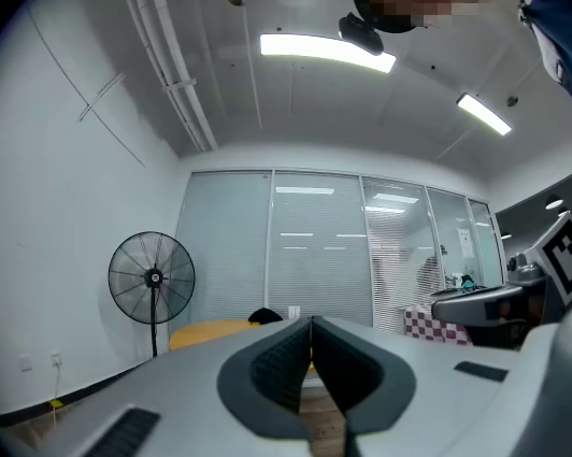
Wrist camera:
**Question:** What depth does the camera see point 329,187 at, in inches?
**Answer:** Roughly 71.2 in.

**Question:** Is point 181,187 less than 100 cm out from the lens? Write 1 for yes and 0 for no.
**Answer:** 0

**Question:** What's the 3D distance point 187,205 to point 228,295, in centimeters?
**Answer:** Around 110.7 cm.

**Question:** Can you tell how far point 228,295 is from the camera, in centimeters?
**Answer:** Point 228,295 sits about 145.1 cm away.

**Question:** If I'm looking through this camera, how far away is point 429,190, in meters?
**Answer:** Maybe 1.800 m.

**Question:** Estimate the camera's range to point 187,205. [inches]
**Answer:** Approximately 69.4 in.

